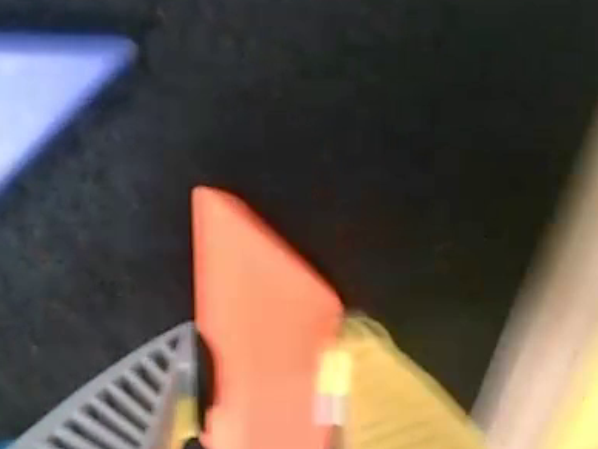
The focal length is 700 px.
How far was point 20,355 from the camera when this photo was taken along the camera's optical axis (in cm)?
12.1

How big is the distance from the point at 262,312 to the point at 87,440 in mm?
34

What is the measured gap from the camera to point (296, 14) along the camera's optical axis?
9.7cm

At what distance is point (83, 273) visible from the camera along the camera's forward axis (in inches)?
4.49

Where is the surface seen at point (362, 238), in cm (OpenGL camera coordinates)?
(1.0, -0.2, -11.5)

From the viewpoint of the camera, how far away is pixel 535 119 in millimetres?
107

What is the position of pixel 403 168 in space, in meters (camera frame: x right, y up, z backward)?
(0.016, 0.008, -0.109)

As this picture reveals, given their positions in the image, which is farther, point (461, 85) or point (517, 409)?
point (517, 409)

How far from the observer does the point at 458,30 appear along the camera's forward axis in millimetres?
100

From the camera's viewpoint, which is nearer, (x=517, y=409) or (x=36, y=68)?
(x=36, y=68)

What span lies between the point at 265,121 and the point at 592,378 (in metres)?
0.07

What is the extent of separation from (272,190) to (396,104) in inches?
0.89

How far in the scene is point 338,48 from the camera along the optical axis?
0.10m

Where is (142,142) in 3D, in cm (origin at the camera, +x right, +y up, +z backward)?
(-2.3, 1.2, -10.4)

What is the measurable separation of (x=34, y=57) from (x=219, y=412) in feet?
0.22

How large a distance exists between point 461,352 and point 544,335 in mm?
14

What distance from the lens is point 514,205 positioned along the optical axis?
114 mm

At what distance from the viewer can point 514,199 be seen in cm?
11.3

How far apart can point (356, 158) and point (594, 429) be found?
0.07 metres

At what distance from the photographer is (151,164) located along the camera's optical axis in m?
0.11
